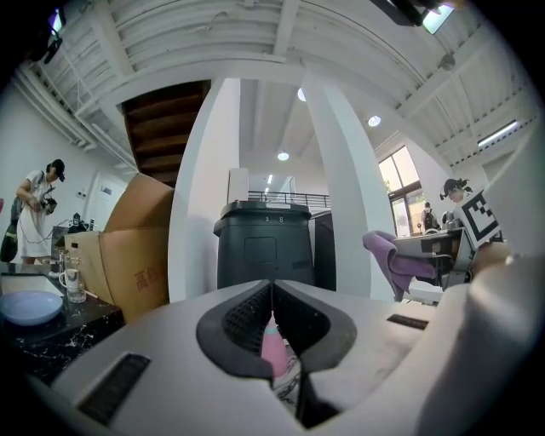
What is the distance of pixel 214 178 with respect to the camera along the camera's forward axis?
96.7cm

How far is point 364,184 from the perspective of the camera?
1.594 ft

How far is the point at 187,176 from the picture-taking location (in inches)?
23.04

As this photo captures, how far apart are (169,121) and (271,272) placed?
2013 mm

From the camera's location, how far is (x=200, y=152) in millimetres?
643

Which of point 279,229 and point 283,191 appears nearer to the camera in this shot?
point 279,229

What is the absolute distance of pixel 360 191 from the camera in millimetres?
476

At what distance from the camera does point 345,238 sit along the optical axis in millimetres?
578

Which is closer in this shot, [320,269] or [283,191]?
[320,269]

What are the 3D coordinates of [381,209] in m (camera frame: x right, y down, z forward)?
(0.489, -0.039, 0.474)

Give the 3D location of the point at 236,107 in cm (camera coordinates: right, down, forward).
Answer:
(-59.3, -189.7, 176.3)

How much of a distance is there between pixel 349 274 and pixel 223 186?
1.382 m

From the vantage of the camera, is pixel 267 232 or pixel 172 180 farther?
pixel 172 180

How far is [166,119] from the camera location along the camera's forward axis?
3.674 feet

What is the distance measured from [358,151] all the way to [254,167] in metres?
5.092

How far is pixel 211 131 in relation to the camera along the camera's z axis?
77.8 centimetres

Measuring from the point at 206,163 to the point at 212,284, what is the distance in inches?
33.27
